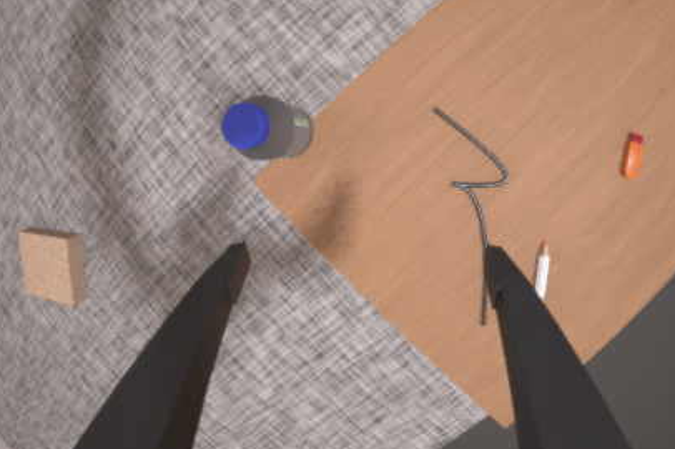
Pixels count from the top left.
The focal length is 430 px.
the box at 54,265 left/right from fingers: left: 36.6 cm
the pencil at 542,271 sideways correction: right: 15.0 cm
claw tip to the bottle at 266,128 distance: 15.4 cm
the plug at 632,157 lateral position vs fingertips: right: 24.0 cm
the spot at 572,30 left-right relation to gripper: right
